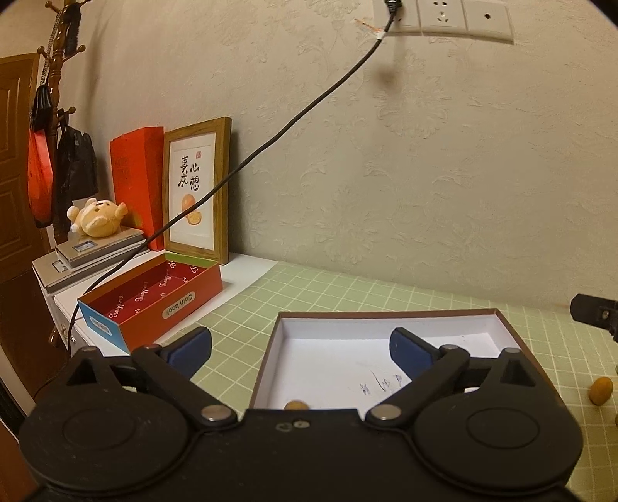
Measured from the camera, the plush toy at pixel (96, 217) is 672 millimetres away.
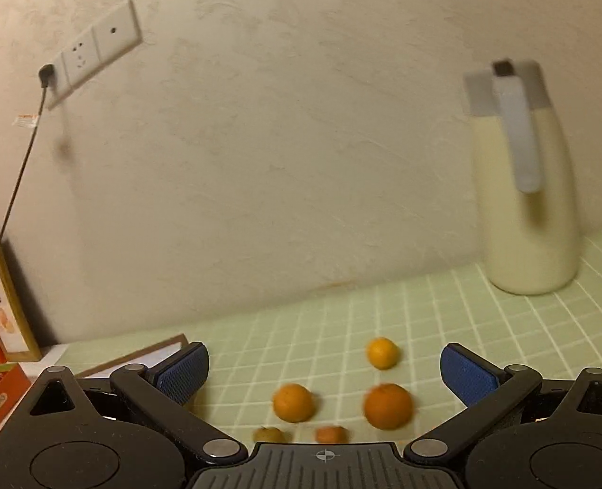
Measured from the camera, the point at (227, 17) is 429 millimetres away.
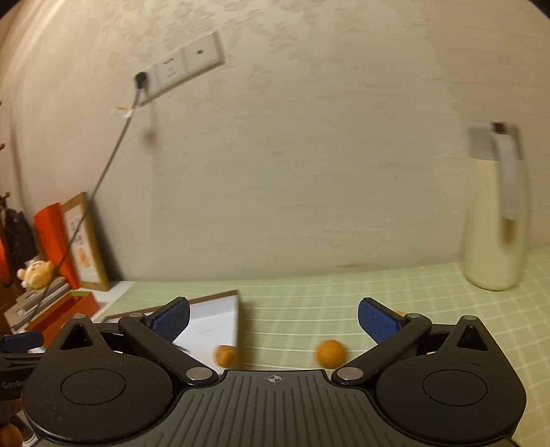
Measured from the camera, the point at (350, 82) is 387 millimetres away.
